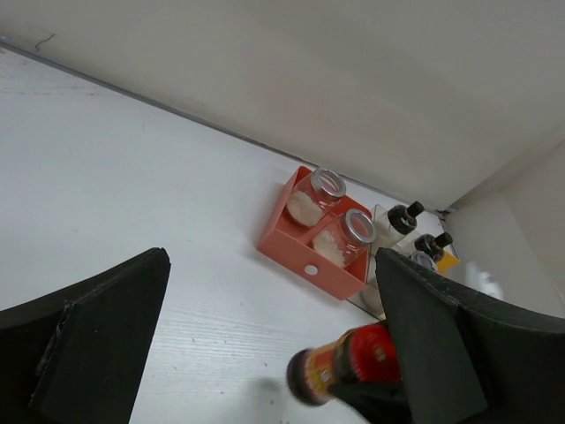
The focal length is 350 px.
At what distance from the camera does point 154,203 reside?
0.520 meters

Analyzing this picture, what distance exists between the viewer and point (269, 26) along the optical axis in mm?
564

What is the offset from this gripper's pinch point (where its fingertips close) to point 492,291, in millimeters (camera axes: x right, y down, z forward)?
(167, 42, 117)

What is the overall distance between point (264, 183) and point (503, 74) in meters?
0.518

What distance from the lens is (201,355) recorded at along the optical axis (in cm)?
43.3

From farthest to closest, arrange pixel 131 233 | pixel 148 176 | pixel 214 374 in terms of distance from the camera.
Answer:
pixel 148 176
pixel 131 233
pixel 214 374

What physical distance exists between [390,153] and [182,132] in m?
0.478

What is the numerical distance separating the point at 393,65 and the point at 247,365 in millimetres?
570

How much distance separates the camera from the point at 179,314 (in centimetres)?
44.7

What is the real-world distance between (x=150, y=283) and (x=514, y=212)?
40.08 inches

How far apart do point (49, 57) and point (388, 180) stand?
76.1cm

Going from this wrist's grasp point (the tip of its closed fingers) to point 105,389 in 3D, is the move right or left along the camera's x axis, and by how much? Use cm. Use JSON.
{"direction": "left", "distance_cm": 4.4}

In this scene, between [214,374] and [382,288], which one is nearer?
[382,288]

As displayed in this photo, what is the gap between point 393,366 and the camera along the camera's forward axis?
1.088 feet

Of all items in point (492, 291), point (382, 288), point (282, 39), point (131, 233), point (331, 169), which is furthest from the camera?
point (331, 169)

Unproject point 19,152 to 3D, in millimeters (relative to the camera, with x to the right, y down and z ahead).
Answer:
(-354, -87, 457)

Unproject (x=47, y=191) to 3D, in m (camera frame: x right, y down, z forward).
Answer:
(-0.311, -0.034, 0.447)

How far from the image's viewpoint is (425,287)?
0.101 metres

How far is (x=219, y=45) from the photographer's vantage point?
583 mm

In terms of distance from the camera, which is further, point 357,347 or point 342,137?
point 342,137

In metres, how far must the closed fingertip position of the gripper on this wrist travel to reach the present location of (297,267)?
0.432

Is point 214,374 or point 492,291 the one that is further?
point 214,374

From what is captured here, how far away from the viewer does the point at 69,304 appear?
8.3 centimetres

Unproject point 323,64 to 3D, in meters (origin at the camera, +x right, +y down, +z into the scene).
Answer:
(0.071, -0.279, 0.626)

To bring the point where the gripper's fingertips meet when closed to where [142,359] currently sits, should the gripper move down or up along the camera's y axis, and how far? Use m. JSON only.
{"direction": "down", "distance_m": 0.034}

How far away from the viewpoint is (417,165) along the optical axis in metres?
0.862

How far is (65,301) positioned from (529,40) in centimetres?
81.0
